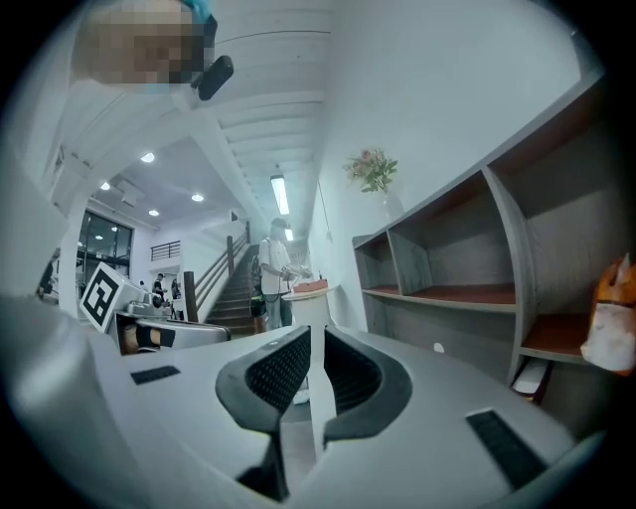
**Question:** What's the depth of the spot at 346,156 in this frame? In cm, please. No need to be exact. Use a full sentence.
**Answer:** The spot at 346,156 sits 94 centimetres from the camera.

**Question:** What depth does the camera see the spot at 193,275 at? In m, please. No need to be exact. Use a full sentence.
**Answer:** The depth of the spot at 193,275 is 2.54 metres.

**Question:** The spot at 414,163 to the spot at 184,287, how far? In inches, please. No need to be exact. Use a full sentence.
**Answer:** The direct distance between the spot at 414,163 and the spot at 184,287 works out to 146 inches.

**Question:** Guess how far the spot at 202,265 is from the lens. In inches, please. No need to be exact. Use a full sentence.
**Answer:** Along the camera's viewing axis, the spot at 202,265 is 125 inches out.

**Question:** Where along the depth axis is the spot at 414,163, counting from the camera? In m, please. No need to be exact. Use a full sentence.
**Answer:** The spot at 414,163 is at a depth of 0.40 metres.

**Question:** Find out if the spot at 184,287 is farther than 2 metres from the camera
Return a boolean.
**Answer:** True

